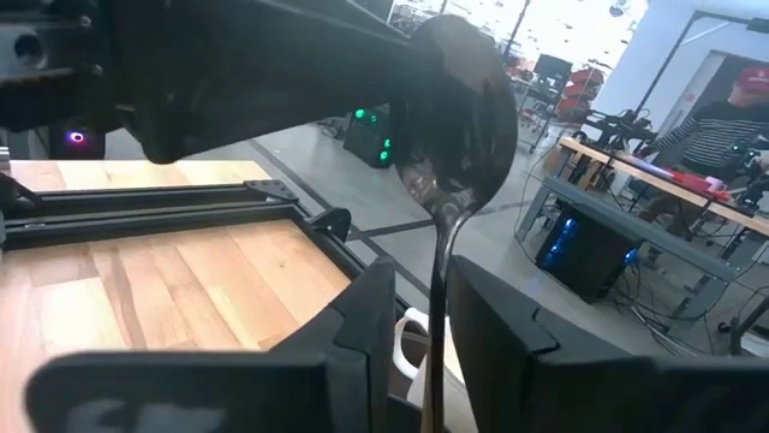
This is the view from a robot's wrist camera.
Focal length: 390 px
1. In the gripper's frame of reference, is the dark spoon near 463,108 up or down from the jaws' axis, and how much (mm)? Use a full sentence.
In gripper coordinates, the vertical correction needed to align with the dark spoon near 463,108 is 45 mm up.
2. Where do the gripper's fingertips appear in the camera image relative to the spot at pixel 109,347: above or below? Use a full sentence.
The gripper's fingertips appear above the spot at pixel 109,347 in the camera image.
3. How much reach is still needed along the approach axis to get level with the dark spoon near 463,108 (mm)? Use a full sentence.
Depth-wise, along the approach, the dark spoon near 463,108 lies in front of the fingers by 20 mm.
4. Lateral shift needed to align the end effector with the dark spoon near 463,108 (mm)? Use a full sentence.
I need to move sideways to line up with the dark spoon near 463,108, and the move is 12 mm right.
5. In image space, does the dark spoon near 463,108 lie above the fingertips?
Yes.
